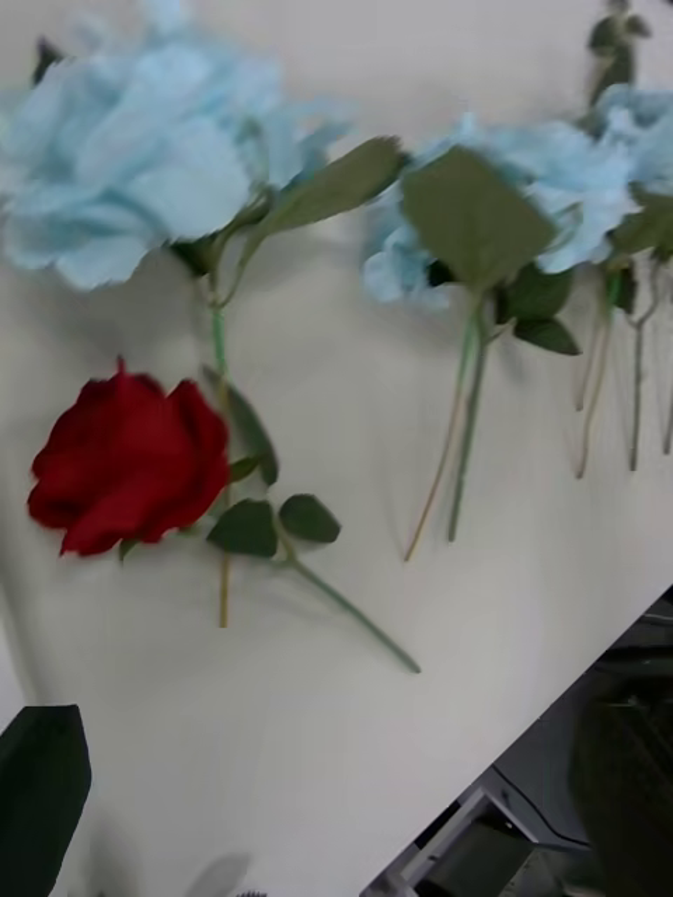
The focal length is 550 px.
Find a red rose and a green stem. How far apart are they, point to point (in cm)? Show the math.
Red rose: at (122, 456), depth ≈ 21.2 cm
Green stem: at (483, 351), depth ≈ 45.3 cm
Difference across the image ≈ 22.1 cm
Depth difference = 45.3 - 21.2 = 24.1 cm
Distance = √(difference across the image² + depth difference²) = √(22.1² + 24.1²) = 32.7 cm
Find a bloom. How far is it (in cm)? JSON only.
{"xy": [101, 163], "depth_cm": 19.8}
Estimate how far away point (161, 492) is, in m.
0.223
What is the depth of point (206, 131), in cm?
21.0
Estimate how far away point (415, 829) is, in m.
0.422
